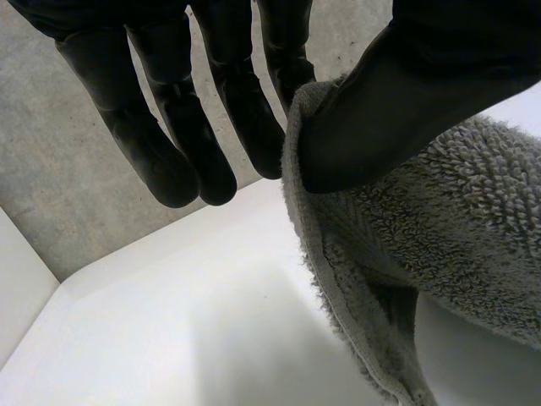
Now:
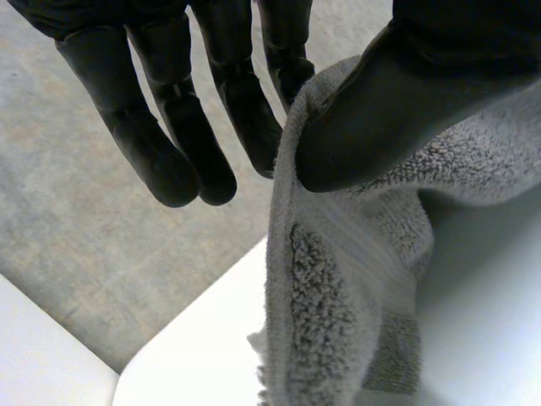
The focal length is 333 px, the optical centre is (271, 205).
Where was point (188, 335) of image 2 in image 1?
[133, 262]
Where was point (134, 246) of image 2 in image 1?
[104, 163]
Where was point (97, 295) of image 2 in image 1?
[55, 202]
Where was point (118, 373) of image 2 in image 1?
[60, 281]
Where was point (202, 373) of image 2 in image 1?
[133, 297]
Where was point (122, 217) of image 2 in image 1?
[97, 131]
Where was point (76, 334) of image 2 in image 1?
[26, 234]
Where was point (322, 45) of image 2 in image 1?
[348, 12]
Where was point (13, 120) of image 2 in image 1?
out of view
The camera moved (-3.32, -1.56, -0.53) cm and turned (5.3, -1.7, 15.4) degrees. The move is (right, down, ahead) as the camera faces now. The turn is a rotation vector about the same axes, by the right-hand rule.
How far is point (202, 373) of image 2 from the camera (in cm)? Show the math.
Same point in image 1: (133, 297)
Lens distortion: small
Without the rotation = (133, 297) rotated by (-5.3, 1.7, -15.4) degrees = (174, 363)
Shift in x = 174 - 202 = -28 px
Pixels from centre = 174 - 271 = -97 px
Depth = (focal length × move right - pixels from centre × move ahead) / shift = (333 × (-3.32) - (-97) × (-0.53)) / (-28) = (-1105.56 - 51.41) / (-28) = -1156.97 / (-28) = 41.3 cm
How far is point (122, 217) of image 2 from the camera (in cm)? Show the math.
Same point in image 1: (97, 131)
Lens distortion: small
Without the rotation = (97, 131) rotated by (-5.3, 1.7, -15.4) degrees = (102, 209)
Shift in x = 102 - 122 = -20 px
Pixels from centre = 102 - 271 = -169 px
Depth = (focal length × move right - pixels from centre × move ahead) / shift = (333 × (-3.32) - (-169) × (-0.53)) / (-20) = (-1105.56 - 89.57) / (-20) = -1195.13 / (-20) = 59.8 cm
